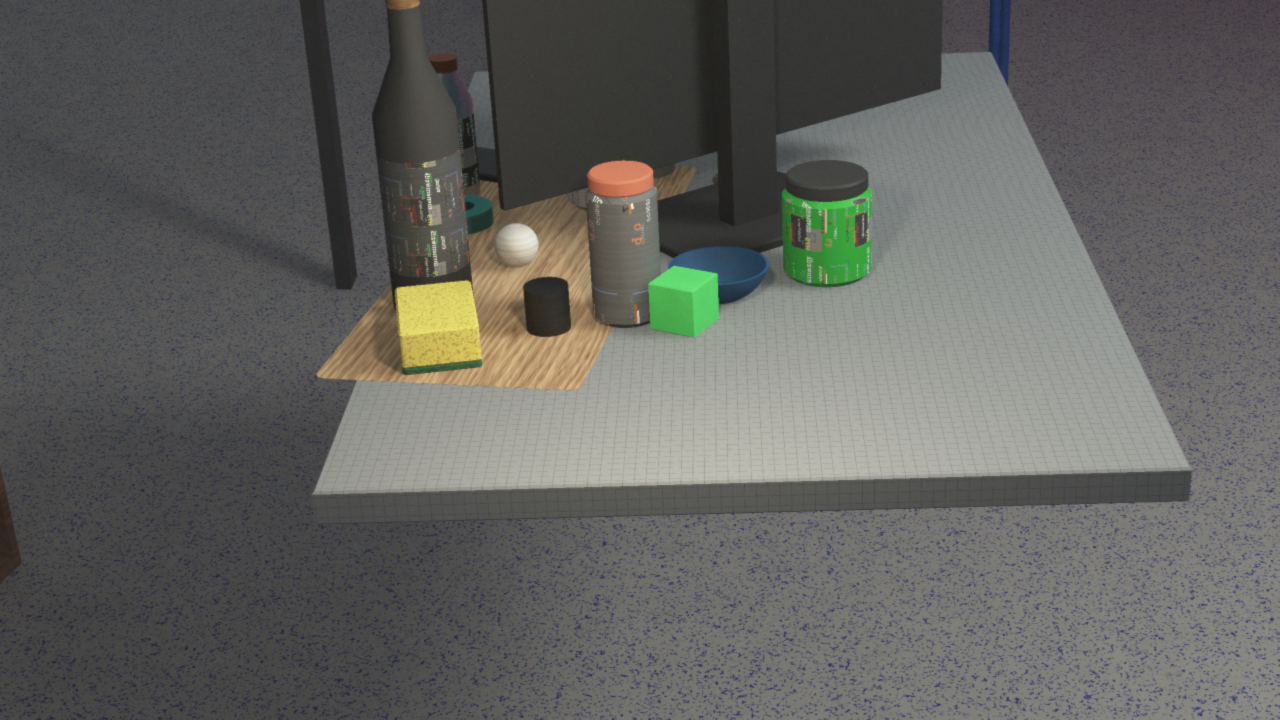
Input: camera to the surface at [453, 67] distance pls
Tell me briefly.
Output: The camera is 2.0m from the surface at [453, 67].
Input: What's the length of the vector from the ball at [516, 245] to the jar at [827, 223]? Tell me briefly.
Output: 0.3m
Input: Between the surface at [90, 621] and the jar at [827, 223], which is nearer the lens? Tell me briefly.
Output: Closer: the jar at [827, 223]
